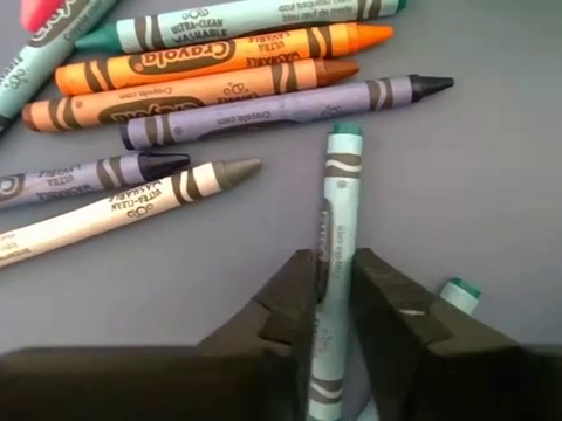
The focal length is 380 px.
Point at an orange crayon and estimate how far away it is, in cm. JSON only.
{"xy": [333, 41], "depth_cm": 10.3}
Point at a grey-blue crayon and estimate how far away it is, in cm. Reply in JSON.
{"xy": [5, 192], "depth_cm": 10.0}
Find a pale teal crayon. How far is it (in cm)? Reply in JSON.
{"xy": [12, 89], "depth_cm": 10.0}
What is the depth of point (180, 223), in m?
0.109
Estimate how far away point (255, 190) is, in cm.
10.9
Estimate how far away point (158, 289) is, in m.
0.109
